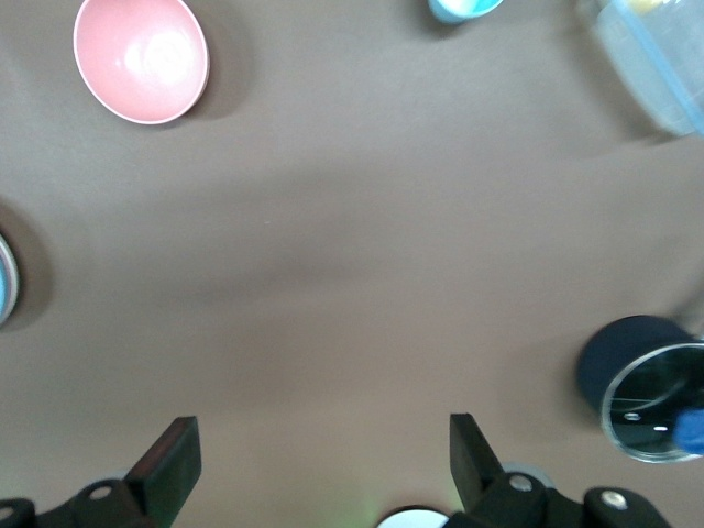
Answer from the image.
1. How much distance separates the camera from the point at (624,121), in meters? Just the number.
0.491
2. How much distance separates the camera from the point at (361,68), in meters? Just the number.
0.481
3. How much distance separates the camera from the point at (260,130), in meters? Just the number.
0.505
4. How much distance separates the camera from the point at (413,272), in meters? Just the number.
0.558
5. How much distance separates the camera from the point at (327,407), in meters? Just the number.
0.629
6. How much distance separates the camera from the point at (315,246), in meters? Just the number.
0.549
